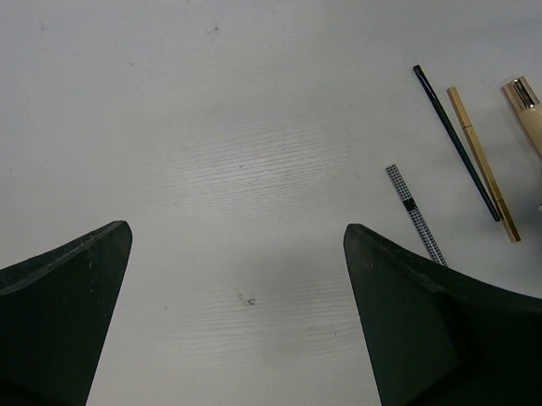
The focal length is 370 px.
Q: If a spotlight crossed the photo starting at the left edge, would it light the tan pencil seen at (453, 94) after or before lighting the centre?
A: after
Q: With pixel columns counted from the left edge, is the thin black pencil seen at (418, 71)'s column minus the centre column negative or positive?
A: positive
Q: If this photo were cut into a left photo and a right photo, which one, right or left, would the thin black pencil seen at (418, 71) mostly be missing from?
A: left
